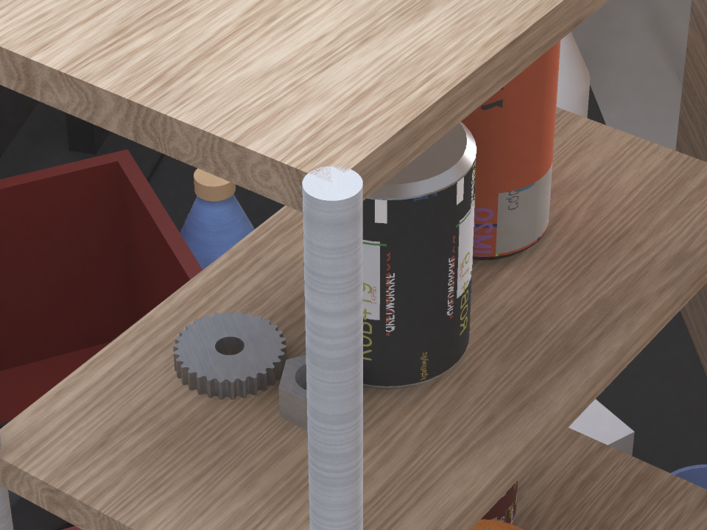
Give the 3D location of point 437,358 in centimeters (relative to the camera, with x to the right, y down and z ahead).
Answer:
(3.7, 4.1, 92.3)

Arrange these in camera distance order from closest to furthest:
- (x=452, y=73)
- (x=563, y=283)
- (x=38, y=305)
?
1. (x=452, y=73)
2. (x=563, y=283)
3. (x=38, y=305)

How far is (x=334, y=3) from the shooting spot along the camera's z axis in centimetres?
77.4

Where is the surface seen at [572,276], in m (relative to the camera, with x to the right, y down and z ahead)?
(0.103, 0.005, 0.994)

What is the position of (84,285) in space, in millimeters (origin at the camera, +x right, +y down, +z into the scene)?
(-206, 16, 1615)

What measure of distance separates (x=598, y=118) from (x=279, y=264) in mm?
958

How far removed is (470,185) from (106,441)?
190 mm

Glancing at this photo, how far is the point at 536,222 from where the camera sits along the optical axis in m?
1.000

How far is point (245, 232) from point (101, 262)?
12.8 centimetres

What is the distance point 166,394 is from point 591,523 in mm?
333

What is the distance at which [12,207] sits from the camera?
5.077 ft

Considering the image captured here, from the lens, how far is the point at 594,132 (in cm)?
109.1

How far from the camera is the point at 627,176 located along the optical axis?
1060 millimetres

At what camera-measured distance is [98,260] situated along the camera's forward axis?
160.7cm

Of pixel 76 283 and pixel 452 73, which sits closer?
pixel 452 73

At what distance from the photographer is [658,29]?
3.379 meters

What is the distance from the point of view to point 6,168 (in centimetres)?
183.7

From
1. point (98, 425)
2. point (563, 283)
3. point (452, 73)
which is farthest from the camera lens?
point (563, 283)

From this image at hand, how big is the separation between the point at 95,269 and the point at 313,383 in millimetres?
905

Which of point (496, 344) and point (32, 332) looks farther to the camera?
point (32, 332)

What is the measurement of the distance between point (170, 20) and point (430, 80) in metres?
0.102

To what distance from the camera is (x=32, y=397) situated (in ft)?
5.262
